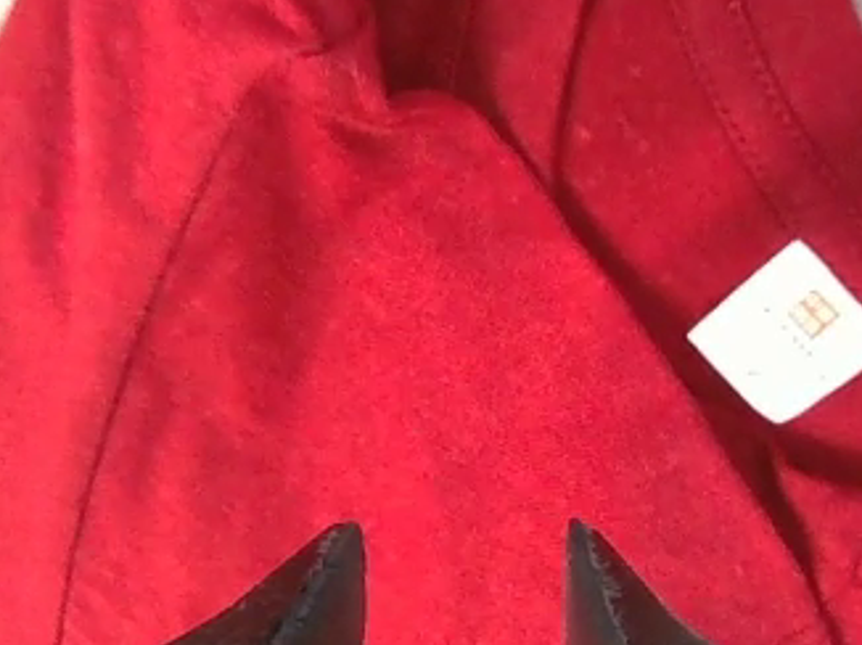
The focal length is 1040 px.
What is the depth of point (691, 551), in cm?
20.6
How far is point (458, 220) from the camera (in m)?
0.193
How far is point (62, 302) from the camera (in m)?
0.222
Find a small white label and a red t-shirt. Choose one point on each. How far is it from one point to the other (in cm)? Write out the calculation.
Small white label: at (789, 337), depth ≈ 18.9 cm
Red t-shirt: at (390, 112), depth ≈ 18.5 cm
Offset across the image ≈ 8.2 cm
Depth offset = 18.9 - 18.5 = 0.4 cm
Straight-line distance = √(offset across the image² + depth offset²) = √(8.2² + 0.4²) = 8.2 cm
